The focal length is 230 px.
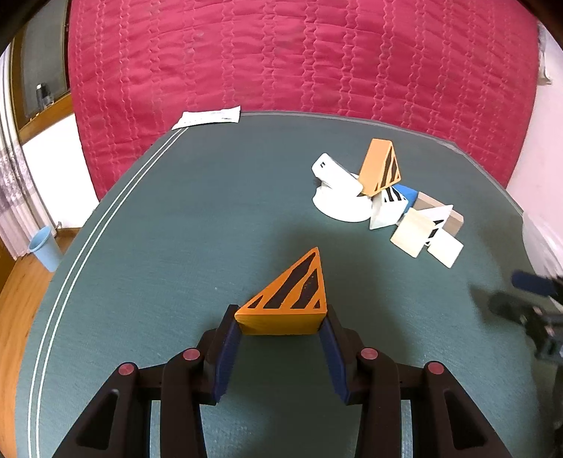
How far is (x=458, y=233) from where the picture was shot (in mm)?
212

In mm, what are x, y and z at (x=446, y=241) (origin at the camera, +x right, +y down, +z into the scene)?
(157, 8, 178)

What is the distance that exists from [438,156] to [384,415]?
0.527 metres

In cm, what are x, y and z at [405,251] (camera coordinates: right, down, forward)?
(11.1, 1.8, 18.5)

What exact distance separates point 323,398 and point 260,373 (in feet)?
0.126

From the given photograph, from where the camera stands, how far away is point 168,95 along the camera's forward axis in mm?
485

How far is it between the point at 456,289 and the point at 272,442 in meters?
0.185

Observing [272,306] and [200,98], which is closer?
[272,306]

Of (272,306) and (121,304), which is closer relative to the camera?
(272,306)

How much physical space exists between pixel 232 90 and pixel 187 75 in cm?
13.3

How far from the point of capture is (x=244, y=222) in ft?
0.675

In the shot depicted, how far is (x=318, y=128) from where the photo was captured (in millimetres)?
424

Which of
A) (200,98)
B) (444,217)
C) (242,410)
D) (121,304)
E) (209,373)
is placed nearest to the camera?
(209,373)

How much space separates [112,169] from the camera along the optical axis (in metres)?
0.596

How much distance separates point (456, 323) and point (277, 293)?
0.484ft

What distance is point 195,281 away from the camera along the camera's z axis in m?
0.156

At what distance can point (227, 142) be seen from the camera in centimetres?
35.2

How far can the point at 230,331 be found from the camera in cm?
8.8

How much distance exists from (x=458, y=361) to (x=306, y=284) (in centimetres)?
13.2

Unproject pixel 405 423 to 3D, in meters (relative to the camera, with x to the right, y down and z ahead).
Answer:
(0.073, 0.109, 0.082)

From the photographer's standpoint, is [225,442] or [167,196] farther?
[167,196]

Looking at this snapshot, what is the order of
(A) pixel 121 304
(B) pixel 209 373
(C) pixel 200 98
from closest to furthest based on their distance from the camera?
(B) pixel 209 373
(A) pixel 121 304
(C) pixel 200 98

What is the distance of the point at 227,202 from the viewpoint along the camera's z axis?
0.749 feet
